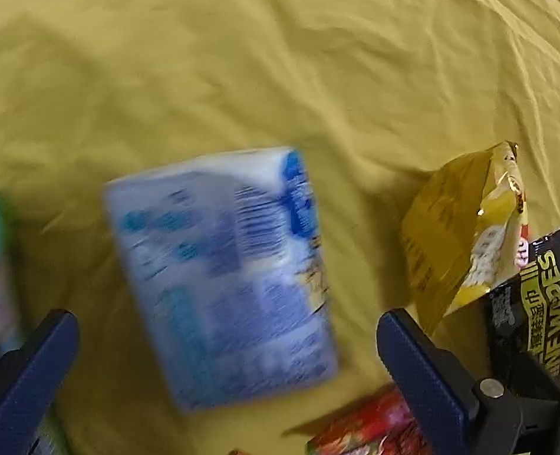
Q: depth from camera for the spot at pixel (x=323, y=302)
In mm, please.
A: Approximately 134 mm.
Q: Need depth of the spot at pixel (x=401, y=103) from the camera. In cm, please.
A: About 14.6 cm.
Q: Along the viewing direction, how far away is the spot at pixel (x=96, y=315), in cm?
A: Looks like 14.8 cm.
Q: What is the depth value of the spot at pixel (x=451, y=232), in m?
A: Its depth is about 0.129 m.
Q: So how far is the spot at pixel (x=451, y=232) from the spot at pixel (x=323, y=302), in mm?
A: roughly 56 mm
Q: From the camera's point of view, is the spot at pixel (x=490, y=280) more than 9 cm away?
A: yes
